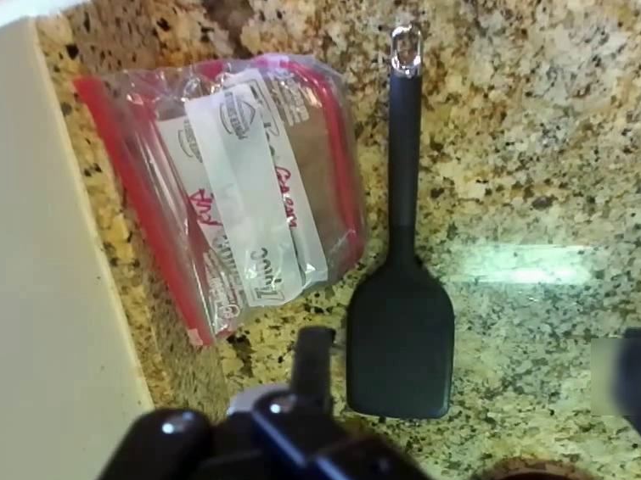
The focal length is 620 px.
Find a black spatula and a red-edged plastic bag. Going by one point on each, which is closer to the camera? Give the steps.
Black spatula: at (398, 308), depth: about 52.9 cm
Red-edged plastic bag: at (225, 132), depth: about 38.4 cm
Comparison: 38.4 < 52.9
Closer: red-edged plastic bag
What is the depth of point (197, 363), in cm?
54.1
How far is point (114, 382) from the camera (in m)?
0.450
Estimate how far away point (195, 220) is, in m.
0.414
